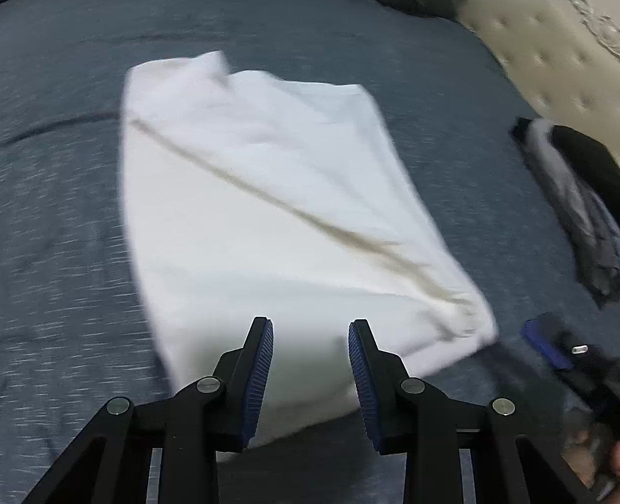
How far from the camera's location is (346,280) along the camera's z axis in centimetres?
19.5

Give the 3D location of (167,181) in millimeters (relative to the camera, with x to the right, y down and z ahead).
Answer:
(-95, -46, 186)

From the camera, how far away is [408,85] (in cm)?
38.4

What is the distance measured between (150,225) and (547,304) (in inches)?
16.18

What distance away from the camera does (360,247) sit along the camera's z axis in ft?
0.674

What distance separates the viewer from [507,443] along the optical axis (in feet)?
0.166

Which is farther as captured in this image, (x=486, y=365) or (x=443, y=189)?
(x=443, y=189)

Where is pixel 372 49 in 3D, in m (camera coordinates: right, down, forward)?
(0.101, -0.325, 0.409)

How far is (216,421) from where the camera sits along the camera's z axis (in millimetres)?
67

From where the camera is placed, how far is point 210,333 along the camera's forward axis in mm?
153

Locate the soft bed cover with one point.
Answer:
[33,203]

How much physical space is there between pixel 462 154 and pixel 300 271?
0.287m

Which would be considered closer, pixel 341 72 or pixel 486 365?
pixel 486 365

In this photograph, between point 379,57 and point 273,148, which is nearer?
point 273,148

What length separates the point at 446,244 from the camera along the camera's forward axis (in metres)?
0.267

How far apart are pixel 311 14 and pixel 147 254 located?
49.1 centimetres

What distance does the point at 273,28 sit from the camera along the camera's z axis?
0.346 m

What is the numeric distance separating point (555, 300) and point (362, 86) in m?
0.366
